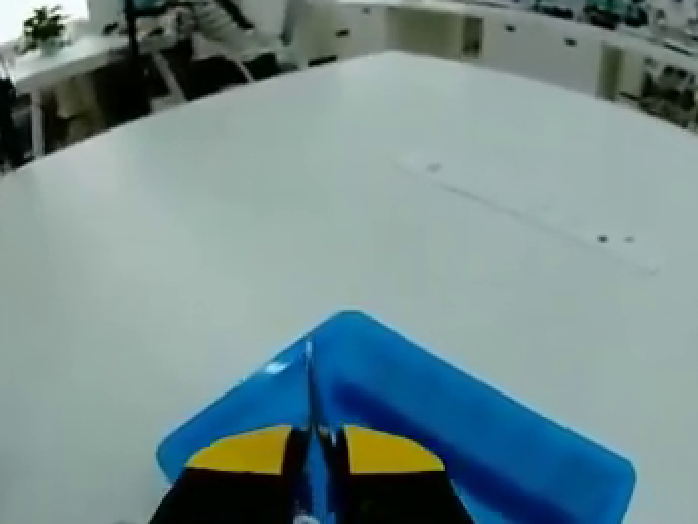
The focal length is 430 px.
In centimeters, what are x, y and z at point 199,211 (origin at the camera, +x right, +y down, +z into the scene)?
(-14.4, -4.7, 39.4)

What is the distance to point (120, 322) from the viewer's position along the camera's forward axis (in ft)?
0.899

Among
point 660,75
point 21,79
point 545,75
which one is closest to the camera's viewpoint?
point 21,79

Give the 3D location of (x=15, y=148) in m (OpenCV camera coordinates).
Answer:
(-0.618, -0.198, 0.600)

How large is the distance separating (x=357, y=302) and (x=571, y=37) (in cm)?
240.9

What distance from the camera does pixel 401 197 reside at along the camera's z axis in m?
0.411

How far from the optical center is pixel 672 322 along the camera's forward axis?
26.6cm

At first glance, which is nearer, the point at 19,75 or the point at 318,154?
the point at 318,154

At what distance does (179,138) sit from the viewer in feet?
1.790

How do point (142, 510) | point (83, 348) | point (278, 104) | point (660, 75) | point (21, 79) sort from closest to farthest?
point (142, 510), point (83, 348), point (278, 104), point (21, 79), point (660, 75)

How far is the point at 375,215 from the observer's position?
38.5cm

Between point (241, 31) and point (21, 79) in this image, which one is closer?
point (21, 79)

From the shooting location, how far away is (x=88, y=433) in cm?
20.2

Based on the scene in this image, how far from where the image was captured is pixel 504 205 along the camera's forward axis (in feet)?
1.308

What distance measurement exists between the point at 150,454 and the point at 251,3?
4382 millimetres

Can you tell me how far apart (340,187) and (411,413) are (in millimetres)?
270

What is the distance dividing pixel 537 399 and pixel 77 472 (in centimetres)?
26.4

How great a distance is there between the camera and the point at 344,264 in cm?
33.0

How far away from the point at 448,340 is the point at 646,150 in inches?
20.58

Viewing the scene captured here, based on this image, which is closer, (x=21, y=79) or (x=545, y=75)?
(x=21, y=79)

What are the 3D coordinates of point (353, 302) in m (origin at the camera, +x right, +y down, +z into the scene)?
(0.003, 0.028, 0.298)

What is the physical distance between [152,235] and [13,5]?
415.5cm

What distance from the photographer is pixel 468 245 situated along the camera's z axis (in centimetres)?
34.9
